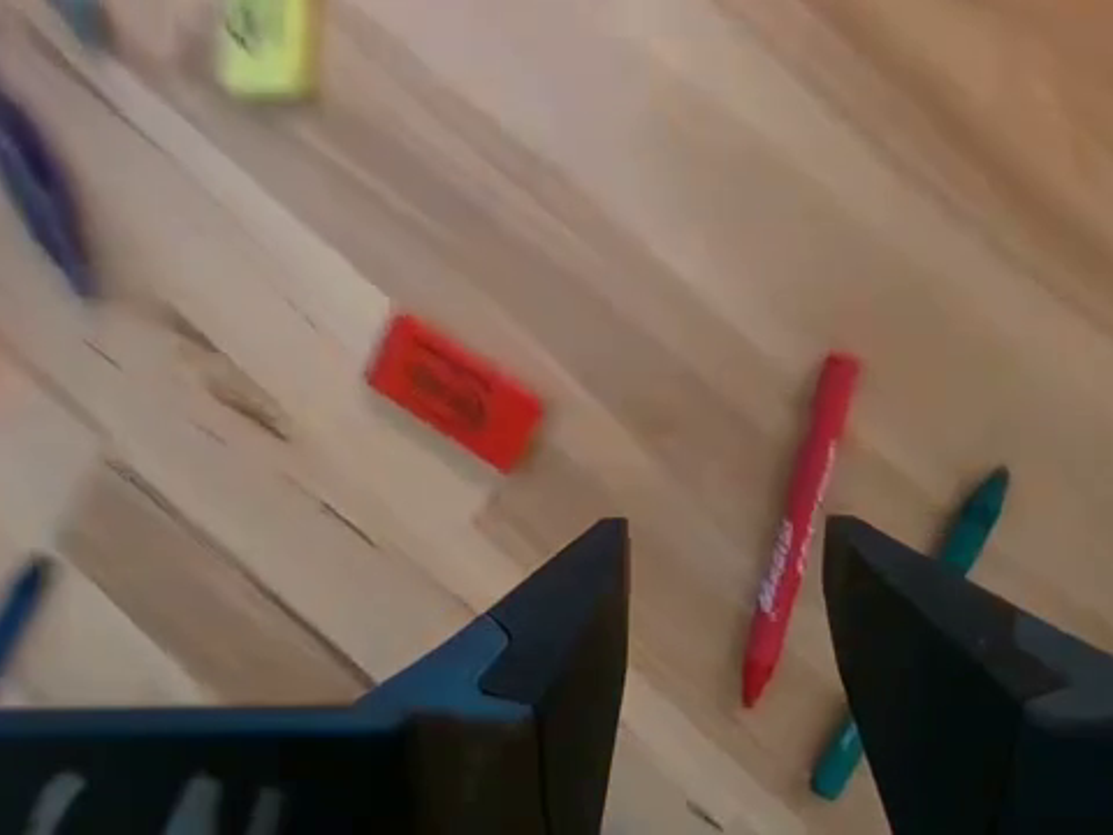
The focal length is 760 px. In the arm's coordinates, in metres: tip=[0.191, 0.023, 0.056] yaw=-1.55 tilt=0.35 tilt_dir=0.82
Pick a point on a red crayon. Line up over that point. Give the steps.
Red crayon: pixel (801, 523)
Where the gripper would land: (785, 467)
Error right in the picture ≈ 0.004 m
Error up in the picture ≈ -0.013 m
Picture right, in the arm's axes = (cos(yaw), sin(yaw)) = (cos(-1.55), sin(-1.55)) = (0.021, -1.000)
Picture up, in the arm's axes = (-sin(yaw), cos(yaw)) = (1.000, 0.021)
Move = error right × picture right + error up × picture up = 0.004 × (0.021, -1.000) + (-0.013) × (1.000, 0.021) = (-0.013, -0.004) m
Target = tip + move = (0.191, 0.023) + (-0.013, -0.004) = (0.178, 0.019) m
Distance to move = √((-0.013)² + (-0.004)²) = 0.014 m
Already lined up (within 0.02 m)? 0.014 < 0.02, so yes
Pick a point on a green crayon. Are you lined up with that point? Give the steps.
Green crayon: pixel (970, 532)
Where the gripper would land: (785, 467)
Error right in the picture ≈ 0.041 m
Error up in the picture ≈ -0.013 m
Picture right, in the arm's axes = (cos(yaw), sin(yaw)) = (cos(-1.55), sin(-1.55)) = (0.021, -1.000)
Picture up, in the arm's axes = (-sin(yaw), cos(yaw)) = (1.000, 0.021)
Move = error right × picture right + error up × picture up = 0.041 × (0.021, -1.000) + (-0.013) × (1.000, 0.021) = (-0.012, -0.041) m
Target = tip + move = (0.191, 0.023) + (-0.012, -0.041) = (0.179, -0.018) m
Distance to move = √((-0.012)² + (-0.041)²) = 0.043 m
Lined up (within 0.02 m)? 0.043 ≥ 0.02, so no
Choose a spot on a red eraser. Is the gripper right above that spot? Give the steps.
Red eraser: pixel (453, 388)
Where the gripper would land: (785, 467)
Error right in the picture ≈ -0.083 m
Error up in the picture ≈ 0.017 m
Picture right, in the arm's axes = (cos(yaw), sin(yaw)) = (cos(-1.55), sin(-1.55)) = (0.021, -1.000)
Picture up, in the arm's axes = (-sin(yaw), cos(yaw)) = (1.000, 0.021)
Move = error right × picture right + error up × picture up = -0.083 × (0.021, -1.000) + 0.017 × (1.000, 0.021) = (0.015, 0.083) m
Target = tip + move = (0.191, 0.023) + (0.015, 0.083) = (0.206, 0.106) m
Distance to move = √(0.015² + 0.083²) = 0.084 m
Lined up (within 0.02 m)? 0.084 ≥ 0.02, so no
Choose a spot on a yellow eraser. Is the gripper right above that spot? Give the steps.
Yellow eraser: pixel (267, 42)
Where the gripper would land: (785, 467)
Error right in the picture ≈ -0.133 m
Error up in the picture ≈ 0.105 m
Picture right, in the arm's axes = (cos(yaw), sin(yaw)) = (cos(-1.55), sin(-1.55)) = (0.021, -1.000)
Picture up, in the arm's axes = (-sin(yaw), cos(yaw)) = (1.000, 0.021)
Move = error right × picture right + error up × picture up = -0.133 × (0.021, -1.000) + 0.105 × (1.000, 0.021) = (0.102, 0.135) m
Target = tip + move = (0.191, 0.023) + (0.102, 0.135) = (0.293, 0.158) m
Distance to move = √(0.102² + 0.135²) = 0.169 m
Lined up (within 0.02 m)? 0.169 ≥ 0.02, so no
